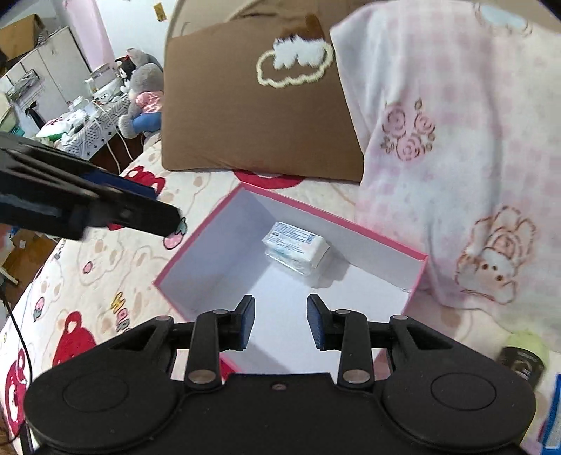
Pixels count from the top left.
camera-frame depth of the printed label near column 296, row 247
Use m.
The depth is 0.324 m.
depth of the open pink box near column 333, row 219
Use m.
The depth is 0.273 m.
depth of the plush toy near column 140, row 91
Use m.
The depth is 0.820 m.
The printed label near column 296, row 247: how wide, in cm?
Probably around 3.7 cm.
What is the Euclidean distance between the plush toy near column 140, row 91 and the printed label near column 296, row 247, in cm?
Best guess: 98.1 cm.
